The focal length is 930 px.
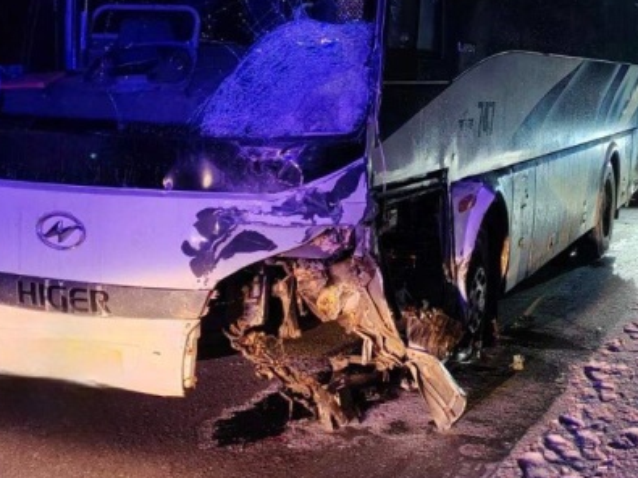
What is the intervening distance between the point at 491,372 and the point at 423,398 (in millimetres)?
1146

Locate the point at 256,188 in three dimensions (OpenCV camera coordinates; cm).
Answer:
(-29, -24, 444)

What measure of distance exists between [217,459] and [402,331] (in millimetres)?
1207

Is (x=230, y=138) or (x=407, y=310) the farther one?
(x=407, y=310)

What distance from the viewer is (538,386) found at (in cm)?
630

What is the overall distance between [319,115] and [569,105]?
5001 millimetres

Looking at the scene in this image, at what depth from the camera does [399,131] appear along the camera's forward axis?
194 inches

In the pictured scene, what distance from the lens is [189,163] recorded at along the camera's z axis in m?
4.50

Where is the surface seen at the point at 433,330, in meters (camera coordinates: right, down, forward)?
(0.69, 0.55, 5.64)

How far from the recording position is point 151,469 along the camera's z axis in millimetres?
5123

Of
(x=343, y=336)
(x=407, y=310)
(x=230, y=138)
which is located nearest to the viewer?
(x=230, y=138)

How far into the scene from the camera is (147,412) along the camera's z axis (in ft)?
19.5

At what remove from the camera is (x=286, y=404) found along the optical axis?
19.9ft

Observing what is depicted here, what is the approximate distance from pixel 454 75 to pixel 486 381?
215 cm

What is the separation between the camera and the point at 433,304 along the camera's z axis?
572 cm

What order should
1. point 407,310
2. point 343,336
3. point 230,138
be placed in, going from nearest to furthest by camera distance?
1. point 230,138
2. point 407,310
3. point 343,336

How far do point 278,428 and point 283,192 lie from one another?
5.91ft

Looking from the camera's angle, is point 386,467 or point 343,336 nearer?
point 386,467

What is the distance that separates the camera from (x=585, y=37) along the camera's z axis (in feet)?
30.7

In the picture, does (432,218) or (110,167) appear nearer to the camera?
(110,167)

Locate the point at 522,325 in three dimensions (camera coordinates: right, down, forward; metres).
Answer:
(1.74, 0.74, 7.94)

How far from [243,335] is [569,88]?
16.4ft

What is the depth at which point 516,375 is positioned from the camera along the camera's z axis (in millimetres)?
6550
